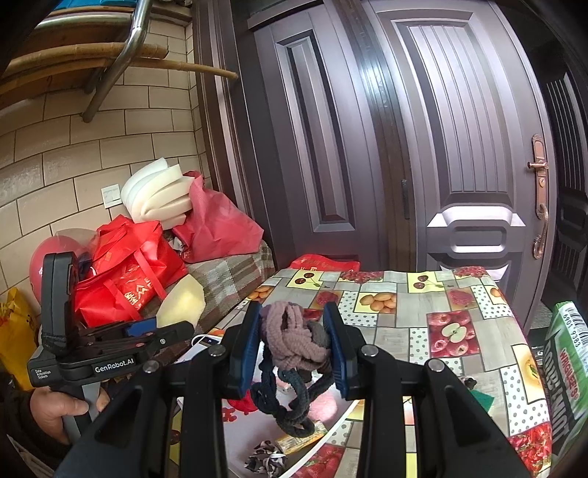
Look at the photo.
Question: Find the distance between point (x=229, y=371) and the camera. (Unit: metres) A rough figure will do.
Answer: ~0.07 m

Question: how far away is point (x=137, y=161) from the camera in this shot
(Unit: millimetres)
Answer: ~768 mm

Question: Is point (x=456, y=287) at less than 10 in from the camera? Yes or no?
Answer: no

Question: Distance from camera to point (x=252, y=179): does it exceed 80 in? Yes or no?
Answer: no

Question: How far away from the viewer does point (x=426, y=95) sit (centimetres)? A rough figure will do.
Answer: ~64 cm

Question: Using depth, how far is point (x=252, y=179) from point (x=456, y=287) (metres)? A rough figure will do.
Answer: ~0.90 m

